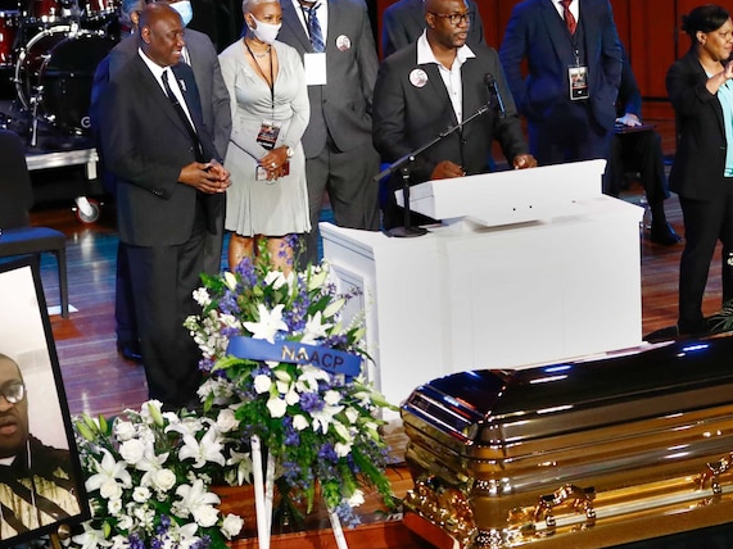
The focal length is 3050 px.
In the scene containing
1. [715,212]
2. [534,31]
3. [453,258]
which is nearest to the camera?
[453,258]

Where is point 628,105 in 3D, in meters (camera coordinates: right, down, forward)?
(1.53, -0.99, 17.79)

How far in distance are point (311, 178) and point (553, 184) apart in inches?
130

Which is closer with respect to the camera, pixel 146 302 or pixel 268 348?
pixel 268 348

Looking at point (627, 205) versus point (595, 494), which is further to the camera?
point (627, 205)

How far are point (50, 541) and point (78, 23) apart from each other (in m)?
13.9

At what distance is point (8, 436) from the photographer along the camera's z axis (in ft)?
23.2

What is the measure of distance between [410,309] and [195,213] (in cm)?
136

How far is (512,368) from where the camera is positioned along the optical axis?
7.45 meters

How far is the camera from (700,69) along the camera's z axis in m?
11.8

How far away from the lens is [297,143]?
40.3 ft

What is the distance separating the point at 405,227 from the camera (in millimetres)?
9967

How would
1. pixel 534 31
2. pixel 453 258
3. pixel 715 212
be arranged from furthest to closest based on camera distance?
1. pixel 534 31
2. pixel 715 212
3. pixel 453 258

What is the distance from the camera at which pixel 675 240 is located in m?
16.7

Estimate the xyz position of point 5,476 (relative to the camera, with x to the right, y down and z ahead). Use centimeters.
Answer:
(-84, 47, 709)

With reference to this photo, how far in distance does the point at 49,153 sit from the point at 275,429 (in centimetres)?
1252

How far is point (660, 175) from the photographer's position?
55.8 ft

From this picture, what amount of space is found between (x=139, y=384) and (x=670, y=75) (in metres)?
2.49

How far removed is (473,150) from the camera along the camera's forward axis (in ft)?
37.2

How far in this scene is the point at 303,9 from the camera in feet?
43.3

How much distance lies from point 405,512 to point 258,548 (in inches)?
25.3

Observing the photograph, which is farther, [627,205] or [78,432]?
[627,205]

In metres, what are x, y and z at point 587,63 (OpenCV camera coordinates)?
(1.05, -1.00, 14.42)
